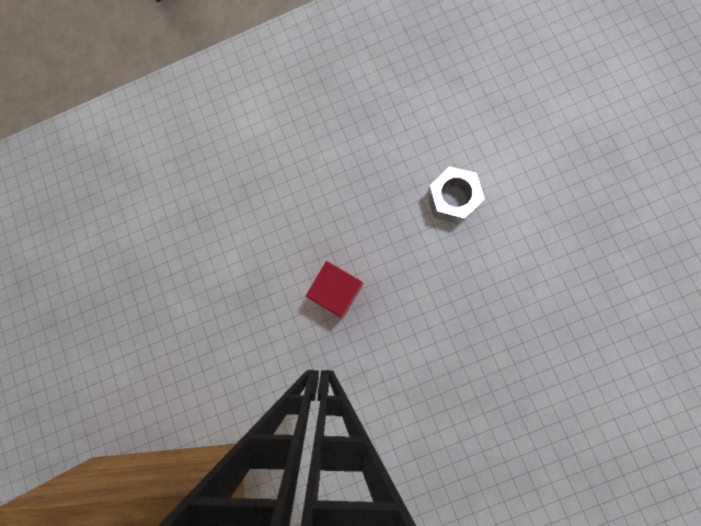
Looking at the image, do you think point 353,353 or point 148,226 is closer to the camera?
point 353,353

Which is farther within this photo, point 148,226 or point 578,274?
point 148,226

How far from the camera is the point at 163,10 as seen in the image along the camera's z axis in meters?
1.34

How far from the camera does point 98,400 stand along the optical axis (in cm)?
25.2

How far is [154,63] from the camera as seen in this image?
1.31 meters

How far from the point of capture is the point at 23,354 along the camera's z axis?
0.26 m

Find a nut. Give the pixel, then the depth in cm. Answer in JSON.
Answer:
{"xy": [460, 182], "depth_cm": 24.0}

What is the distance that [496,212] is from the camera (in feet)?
0.80

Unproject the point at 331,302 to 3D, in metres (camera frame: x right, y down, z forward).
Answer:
(-0.012, 0.026, 0.220)

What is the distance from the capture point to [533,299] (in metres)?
0.23

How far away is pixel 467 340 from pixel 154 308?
0.23 m

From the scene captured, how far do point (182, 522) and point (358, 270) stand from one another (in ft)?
0.60

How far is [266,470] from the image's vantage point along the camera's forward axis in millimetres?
237

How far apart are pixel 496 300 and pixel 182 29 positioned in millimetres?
1610

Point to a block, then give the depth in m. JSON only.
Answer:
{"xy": [334, 289], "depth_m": 0.220}

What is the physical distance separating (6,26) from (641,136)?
215.2cm

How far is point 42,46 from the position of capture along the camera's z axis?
53.82 inches

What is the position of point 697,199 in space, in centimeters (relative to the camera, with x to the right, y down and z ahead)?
(23.6, -4.3, 23.4)

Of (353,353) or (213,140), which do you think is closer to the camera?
(353,353)
